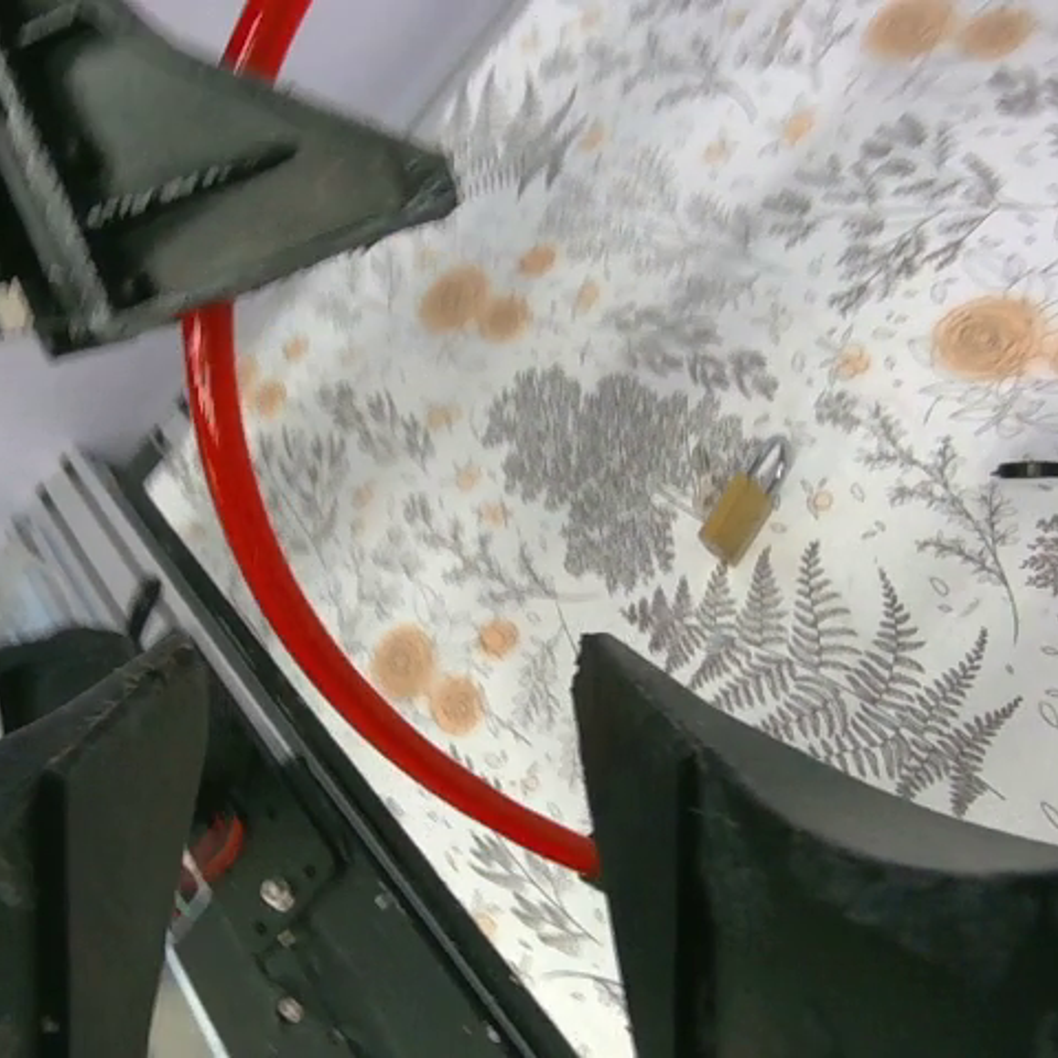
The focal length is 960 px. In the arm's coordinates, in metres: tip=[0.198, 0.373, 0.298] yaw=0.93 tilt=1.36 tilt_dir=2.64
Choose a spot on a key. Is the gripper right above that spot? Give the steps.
Key: at (743, 508)
Spot straight below the gripper: (806, 856)
Error right in the image: about 0.006 m (as if seen from straight overhead; perspective puts the point's pixel left of the landing spot)
Error up in the image: about 0.136 m
Image right, in the arm's axes = (cos(yaw), sin(yaw)) = (cos(0.93), sin(0.93)) = (0.598, 0.802)
Image up, in the arm's axes = (-sin(yaw), cos(yaw)) = (-0.802, 0.598)
Move = error right * image right + error up * image up = 0.006 * (0.598, 0.802) + 0.136 * (-0.802, 0.598) = (-0.105, 0.086) m
New position = tip + move = (0.198, 0.373) + (-0.105, 0.086) = (0.093, 0.459) m
Length of the move = sqrt((-0.105)^2 + 0.086^2) = 0.136 m
Lined up (within 0.02 m)? 0.136 >= 0.02, so no
